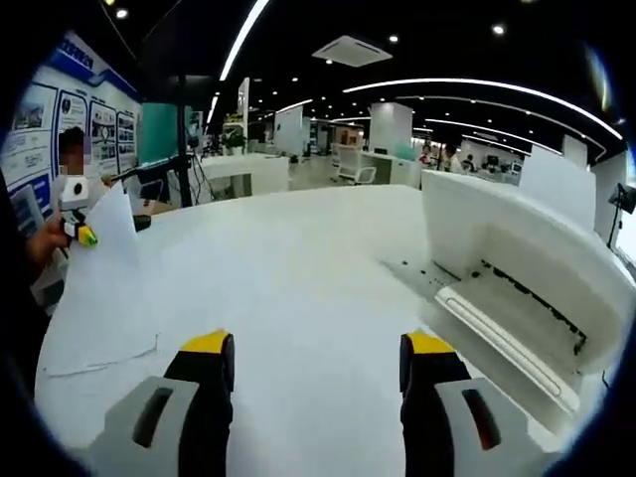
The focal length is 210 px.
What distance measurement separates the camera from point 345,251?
33.2 cm

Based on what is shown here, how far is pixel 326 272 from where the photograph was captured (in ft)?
0.916

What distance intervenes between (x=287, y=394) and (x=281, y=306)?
0.102m

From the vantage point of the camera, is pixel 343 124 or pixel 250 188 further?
pixel 343 124

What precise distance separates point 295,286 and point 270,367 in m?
0.113

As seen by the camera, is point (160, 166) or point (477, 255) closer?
point (477, 255)

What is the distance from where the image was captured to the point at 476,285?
22.7 centimetres

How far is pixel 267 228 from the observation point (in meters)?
0.403

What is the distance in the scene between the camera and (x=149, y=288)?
21.3cm

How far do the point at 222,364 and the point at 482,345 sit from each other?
0.243 meters

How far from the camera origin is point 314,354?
0.544ft

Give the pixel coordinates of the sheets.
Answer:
(105,238)

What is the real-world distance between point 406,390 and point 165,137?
99.8 centimetres

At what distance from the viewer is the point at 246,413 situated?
0.353 feet

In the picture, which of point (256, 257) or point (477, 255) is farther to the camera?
point (256, 257)

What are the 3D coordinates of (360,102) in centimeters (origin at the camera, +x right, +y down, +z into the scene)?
(116.7, -375.4, 467.7)

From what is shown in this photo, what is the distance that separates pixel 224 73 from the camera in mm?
2912

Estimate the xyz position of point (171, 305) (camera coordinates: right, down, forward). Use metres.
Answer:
(-0.172, 0.076, 0.196)
